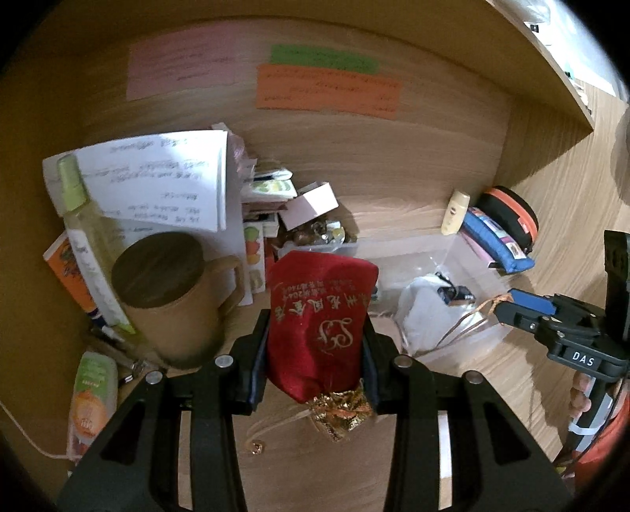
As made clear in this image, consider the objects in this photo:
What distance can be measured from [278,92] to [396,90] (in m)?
0.174

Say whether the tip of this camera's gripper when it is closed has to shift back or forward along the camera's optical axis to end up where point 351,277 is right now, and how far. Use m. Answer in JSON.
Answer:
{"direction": "back", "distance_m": 0.022}

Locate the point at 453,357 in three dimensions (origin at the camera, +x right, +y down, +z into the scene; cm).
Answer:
(13.6, 10.0, 19.4)

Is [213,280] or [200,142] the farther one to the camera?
[213,280]

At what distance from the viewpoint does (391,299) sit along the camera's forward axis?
12.21 inches

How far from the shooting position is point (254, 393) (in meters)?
0.069

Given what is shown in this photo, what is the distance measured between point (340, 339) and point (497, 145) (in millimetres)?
561

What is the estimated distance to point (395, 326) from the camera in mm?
213

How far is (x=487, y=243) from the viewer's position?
0.371m

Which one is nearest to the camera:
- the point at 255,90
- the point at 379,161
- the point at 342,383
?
the point at 342,383

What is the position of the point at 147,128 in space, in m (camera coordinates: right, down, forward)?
(-0.216, -0.163, 0.225)

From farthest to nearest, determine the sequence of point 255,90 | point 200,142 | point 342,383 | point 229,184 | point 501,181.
1. point 501,181
2. point 255,90
3. point 229,184
4. point 200,142
5. point 342,383

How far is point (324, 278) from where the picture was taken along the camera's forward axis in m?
0.105

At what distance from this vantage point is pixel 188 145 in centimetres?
12.6

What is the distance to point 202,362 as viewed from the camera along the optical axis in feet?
0.693

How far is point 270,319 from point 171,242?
0.149 m

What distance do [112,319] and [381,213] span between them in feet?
1.423

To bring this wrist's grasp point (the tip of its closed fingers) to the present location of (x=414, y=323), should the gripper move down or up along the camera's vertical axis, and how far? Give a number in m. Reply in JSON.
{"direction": "down", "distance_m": 0.034}

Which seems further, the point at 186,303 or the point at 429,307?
the point at 429,307

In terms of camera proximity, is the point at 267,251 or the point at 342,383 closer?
the point at 342,383

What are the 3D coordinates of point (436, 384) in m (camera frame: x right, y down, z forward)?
(0.043, 0.046, 0.069)

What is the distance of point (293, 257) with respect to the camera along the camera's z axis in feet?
0.375

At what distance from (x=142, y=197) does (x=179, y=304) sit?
84 millimetres

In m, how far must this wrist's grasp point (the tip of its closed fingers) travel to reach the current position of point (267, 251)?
0.166

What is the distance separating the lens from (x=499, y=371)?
0.215m

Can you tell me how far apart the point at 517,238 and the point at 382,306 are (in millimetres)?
327

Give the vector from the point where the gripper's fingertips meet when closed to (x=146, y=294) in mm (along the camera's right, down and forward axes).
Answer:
(-123, -6, 15)
